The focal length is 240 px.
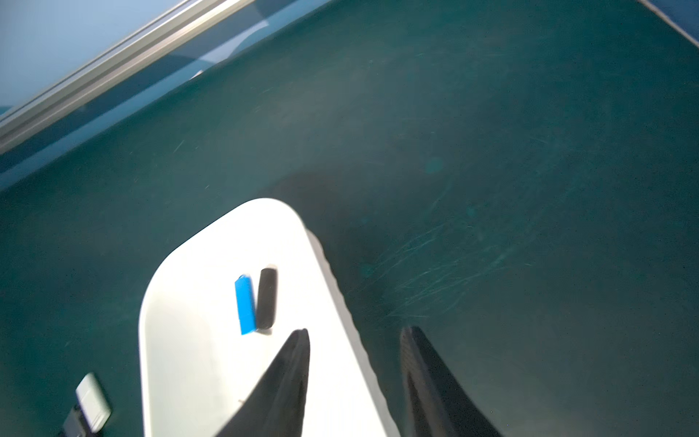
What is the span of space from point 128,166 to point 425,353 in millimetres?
521

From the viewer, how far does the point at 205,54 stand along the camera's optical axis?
0.427m

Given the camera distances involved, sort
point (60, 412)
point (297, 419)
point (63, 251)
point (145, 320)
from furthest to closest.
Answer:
1. point (63, 251)
2. point (60, 412)
3. point (145, 320)
4. point (297, 419)

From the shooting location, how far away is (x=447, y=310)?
0.208 m

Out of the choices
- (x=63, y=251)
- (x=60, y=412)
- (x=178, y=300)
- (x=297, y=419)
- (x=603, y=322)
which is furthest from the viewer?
(x=63, y=251)

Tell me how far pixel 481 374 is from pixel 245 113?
1.316ft

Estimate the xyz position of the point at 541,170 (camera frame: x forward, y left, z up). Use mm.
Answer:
(221, -175, 34)

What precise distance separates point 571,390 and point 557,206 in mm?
129

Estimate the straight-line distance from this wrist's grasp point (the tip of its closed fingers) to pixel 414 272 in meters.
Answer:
0.143

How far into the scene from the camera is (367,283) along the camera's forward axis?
234 millimetres

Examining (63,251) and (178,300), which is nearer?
(178,300)

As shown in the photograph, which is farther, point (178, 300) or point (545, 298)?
point (178, 300)

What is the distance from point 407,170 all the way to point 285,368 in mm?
220

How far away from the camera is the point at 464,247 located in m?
0.219

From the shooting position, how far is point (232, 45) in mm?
426

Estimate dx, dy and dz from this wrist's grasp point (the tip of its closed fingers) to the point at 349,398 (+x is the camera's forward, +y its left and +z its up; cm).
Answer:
(11.1, 0.0, -9.7)

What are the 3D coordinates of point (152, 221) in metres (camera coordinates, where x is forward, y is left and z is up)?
(0.347, 0.278, -0.014)

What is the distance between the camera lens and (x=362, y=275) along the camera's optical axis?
23.8 cm

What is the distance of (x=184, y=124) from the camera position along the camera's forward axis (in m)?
0.399

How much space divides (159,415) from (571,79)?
45.6cm

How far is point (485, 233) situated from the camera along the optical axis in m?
0.218

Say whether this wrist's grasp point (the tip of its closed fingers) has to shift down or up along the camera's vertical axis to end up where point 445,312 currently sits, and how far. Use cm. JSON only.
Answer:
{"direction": "down", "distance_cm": 3.0}

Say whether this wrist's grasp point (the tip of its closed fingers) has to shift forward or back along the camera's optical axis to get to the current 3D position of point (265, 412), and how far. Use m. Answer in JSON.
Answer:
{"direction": "back", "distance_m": 0.037}

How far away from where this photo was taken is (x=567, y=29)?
10.12 inches

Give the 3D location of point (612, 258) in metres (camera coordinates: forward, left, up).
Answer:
(0.187, -0.203, -0.035)

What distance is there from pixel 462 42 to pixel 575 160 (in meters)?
0.176

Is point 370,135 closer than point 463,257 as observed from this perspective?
No
